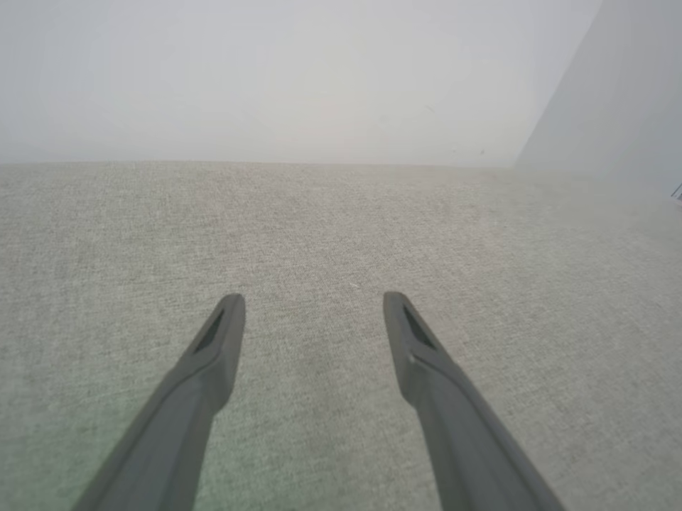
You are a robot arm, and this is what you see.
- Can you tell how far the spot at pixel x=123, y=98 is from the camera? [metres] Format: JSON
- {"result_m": 0.348}
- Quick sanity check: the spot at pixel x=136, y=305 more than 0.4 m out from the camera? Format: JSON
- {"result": false}
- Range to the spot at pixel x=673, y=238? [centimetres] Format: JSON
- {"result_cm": 32.0}
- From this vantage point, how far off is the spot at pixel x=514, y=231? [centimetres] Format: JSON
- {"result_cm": 26.4}
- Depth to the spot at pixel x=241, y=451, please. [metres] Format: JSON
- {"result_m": 0.119}
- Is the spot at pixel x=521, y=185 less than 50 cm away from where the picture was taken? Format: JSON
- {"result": true}
